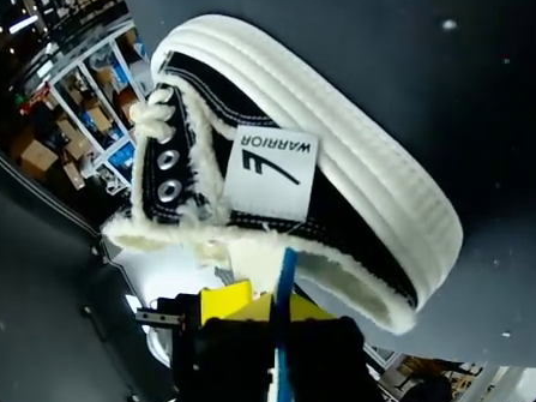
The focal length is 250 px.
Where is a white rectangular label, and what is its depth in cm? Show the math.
Pixel: (272, 163)
Edges: (263, 215), (277, 129)
Span in pixels = √((277 − 263)² + (215 − 129)²) = 87 px
Actual span ≈ 3.5 cm
Depth = focal length × actual span / span in pixels = 250 × 3.5 / 87 = 10.1 cm
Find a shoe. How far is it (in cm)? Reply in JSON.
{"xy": [378, 238], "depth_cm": 8.9}
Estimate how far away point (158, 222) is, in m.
0.093
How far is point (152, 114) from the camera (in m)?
0.127
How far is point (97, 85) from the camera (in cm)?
195.1
